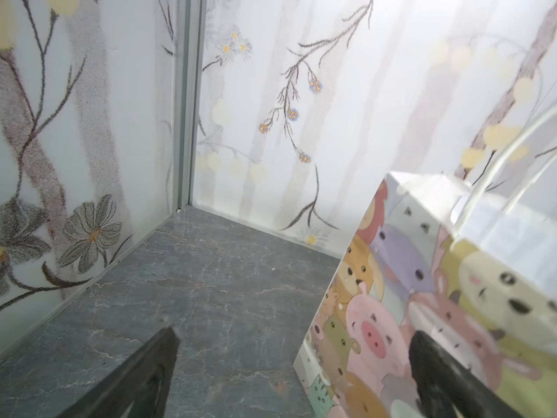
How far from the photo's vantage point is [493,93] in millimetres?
373

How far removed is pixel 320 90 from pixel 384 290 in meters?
0.363

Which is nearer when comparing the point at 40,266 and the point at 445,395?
the point at 445,395

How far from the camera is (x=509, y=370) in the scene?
104 mm

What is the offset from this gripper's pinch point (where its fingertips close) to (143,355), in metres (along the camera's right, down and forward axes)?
(-0.049, -0.005, -0.015)

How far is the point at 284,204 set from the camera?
535 millimetres

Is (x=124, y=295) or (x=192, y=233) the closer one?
(x=124, y=295)

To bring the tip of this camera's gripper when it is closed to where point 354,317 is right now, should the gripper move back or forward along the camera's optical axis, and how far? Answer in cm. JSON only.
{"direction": "forward", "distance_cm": 10.9}

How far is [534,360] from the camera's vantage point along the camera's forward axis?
0.095 meters

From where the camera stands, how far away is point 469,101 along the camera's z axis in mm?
384

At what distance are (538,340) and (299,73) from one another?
0.436 metres

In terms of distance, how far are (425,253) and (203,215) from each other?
45.9cm

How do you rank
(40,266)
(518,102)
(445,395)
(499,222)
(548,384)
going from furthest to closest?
(518,102) → (40,266) → (499,222) → (548,384) → (445,395)

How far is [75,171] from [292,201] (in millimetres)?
364

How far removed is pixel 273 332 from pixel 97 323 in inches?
8.69

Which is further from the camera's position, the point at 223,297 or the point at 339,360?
the point at 223,297

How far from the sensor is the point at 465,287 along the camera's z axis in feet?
0.381

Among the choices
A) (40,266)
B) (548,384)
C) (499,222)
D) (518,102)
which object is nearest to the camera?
(548,384)

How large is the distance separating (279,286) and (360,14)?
17.39 inches

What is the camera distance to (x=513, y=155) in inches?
15.92

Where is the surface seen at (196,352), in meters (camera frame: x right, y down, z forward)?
(-0.101, 0.166, 0.296)

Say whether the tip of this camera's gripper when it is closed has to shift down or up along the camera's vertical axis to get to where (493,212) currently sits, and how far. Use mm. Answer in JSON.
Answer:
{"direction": "up", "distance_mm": 47}

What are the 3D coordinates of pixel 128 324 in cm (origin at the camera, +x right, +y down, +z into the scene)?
(-18.8, 13.5, 30.6)

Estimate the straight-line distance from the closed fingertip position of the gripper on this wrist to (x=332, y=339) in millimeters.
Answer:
165

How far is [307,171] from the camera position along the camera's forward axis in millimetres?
494

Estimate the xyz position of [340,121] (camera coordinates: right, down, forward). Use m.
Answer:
(0.121, -0.157, 0.440)

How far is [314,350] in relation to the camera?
0.868 ft
